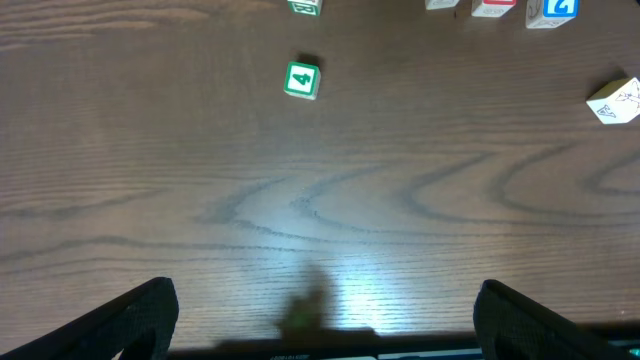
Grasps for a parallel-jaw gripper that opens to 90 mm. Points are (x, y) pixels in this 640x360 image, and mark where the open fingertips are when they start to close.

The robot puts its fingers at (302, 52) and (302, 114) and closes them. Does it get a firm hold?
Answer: Yes

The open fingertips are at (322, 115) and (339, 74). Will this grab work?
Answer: No

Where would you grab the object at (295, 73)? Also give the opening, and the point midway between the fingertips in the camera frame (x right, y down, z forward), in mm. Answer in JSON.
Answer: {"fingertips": [[280, 78], [328, 88]], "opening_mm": 52, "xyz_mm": [-19, -102, 340]}

